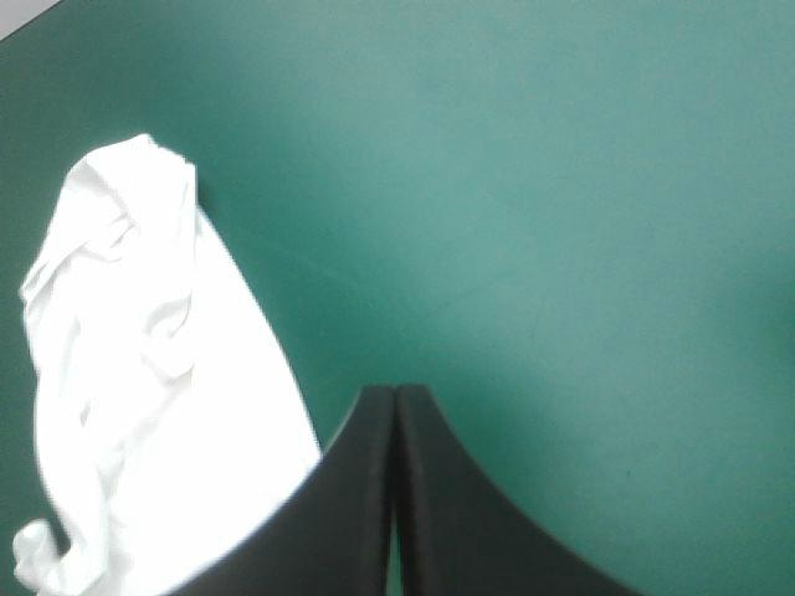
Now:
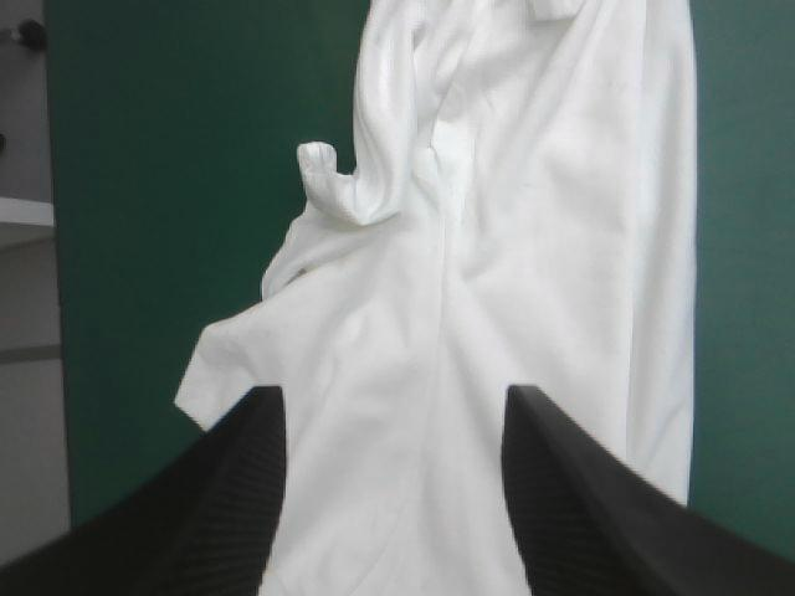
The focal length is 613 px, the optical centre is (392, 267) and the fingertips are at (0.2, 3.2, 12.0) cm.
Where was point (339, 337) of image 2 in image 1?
out of view
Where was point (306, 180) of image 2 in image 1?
[21, 577]
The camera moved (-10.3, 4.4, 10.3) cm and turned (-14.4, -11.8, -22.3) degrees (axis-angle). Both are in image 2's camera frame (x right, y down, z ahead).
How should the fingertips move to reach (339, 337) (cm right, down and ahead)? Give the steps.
Match in image 1: out of view, so can't triangulate
Depth ~ 30.2 cm
Right of the camera = (x - centre x) * depth / focal length = (339 - 392) * 30.2 / 613 = -2.6 cm
Down from the camera = (y - centre y) * depth / focal length = (337 - 267) * 30.2 / 613 = 3.4 cm
From the fingertips = (right, down, depth) - fingertips = (-2.6, 3.4, 30.2) - (0.2, 3.2, 12.0) = (-2.8, 0.2, 18.2) cm
Between the fingers? no
